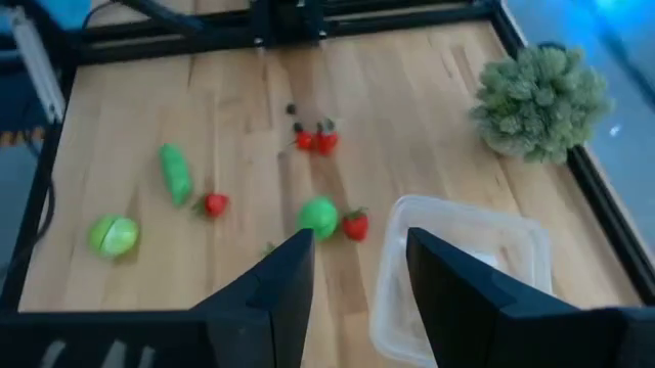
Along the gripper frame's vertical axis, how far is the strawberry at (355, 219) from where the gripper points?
121 mm down.
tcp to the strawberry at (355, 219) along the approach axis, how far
264 mm forward.
